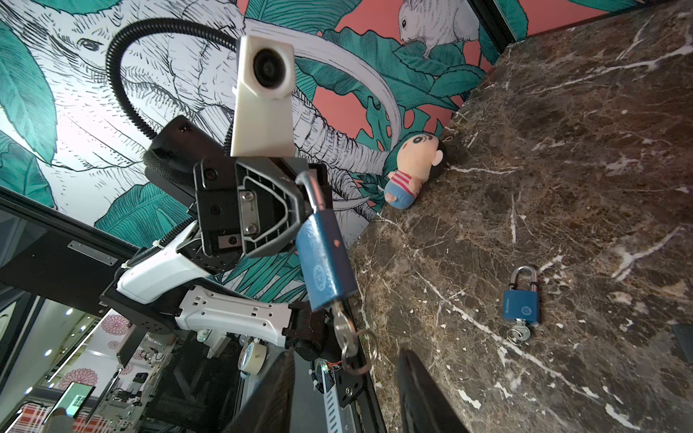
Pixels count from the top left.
> Taking the top-left corner as the origin, which would have the minimum y pixel coordinate, the blue padlock seen at (x=326, y=262) or the silver shackle seen at (x=313, y=191)?
the silver shackle
> If objects were handed over in order from the top of the image to the bottom, which of the silver shackle seen at (x=313, y=191) or the blue padlock seen at (x=326, y=262) would be handed over last?
the blue padlock
